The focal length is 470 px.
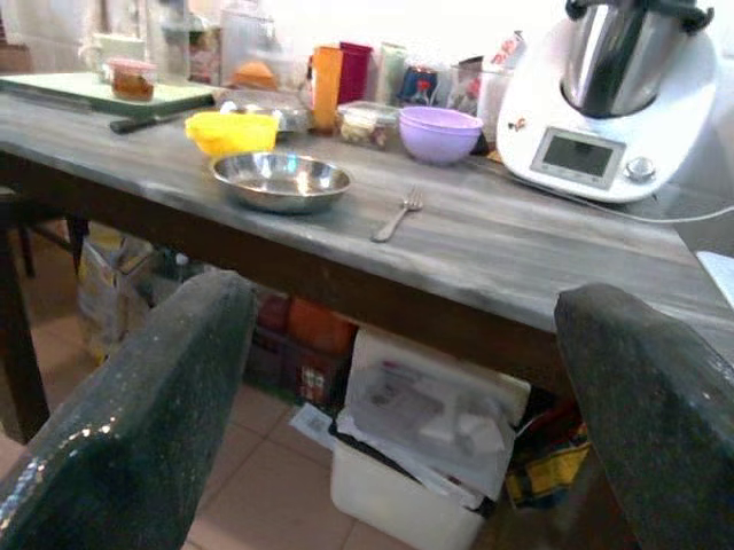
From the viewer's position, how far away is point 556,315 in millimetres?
105

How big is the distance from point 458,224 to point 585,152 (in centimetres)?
31.5

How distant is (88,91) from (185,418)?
93.5cm

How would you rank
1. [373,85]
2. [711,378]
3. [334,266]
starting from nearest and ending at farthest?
1. [711,378]
2. [334,266]
3. [373,85]

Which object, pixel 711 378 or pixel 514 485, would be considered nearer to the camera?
pixel 711 378

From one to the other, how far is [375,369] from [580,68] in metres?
0.684

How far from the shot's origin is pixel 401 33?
1027 millimetres

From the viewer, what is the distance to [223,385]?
8.4 cm

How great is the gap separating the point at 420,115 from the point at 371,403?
1.833ft

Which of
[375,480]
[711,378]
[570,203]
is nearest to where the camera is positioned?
[711,378]

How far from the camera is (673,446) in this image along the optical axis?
0.213 feet

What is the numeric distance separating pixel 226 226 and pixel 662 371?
478mm

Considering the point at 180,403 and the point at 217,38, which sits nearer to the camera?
the point at 180,403

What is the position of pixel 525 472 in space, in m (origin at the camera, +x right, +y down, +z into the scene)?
(0.328, 0.429, 0.953)

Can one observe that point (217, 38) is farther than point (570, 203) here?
Yes

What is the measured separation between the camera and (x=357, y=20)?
1.049 meters

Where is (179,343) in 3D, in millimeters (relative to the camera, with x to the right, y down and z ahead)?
(-28, 12, 69)

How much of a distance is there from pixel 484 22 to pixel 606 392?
1042mm

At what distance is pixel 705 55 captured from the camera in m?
0.731

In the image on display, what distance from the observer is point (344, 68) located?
1018mm

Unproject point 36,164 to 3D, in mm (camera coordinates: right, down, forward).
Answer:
(-423, -129, 591)

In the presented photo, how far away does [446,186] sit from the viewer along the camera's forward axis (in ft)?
2.305

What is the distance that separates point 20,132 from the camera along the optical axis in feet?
2.009
